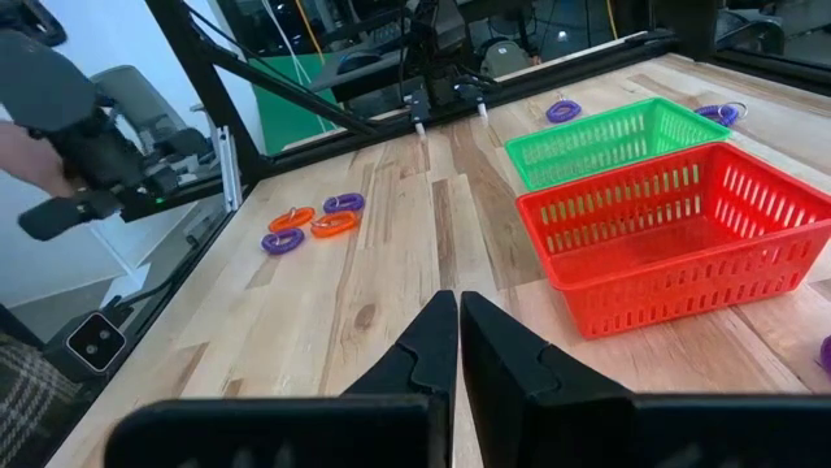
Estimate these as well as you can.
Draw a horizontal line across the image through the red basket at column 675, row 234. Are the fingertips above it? no
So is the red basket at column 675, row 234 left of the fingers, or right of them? right
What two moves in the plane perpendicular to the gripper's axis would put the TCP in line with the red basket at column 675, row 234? 18.6 cm to the right, 5.6 cm down
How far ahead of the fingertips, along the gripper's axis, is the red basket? 20.4 cm
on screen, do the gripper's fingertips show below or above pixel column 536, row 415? above
